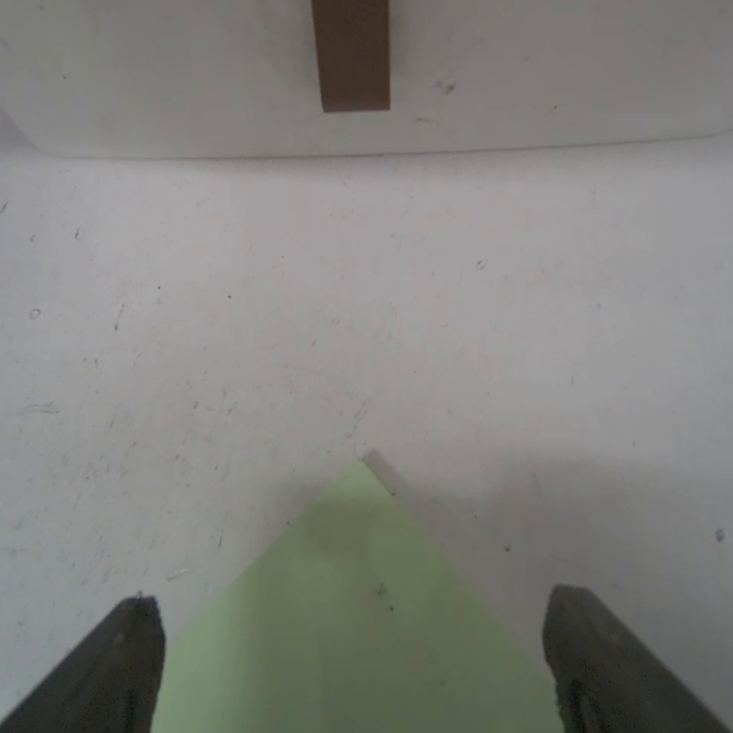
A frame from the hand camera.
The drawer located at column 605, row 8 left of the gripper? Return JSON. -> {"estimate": false}
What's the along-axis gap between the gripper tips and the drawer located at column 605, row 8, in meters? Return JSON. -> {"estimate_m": 0.080}
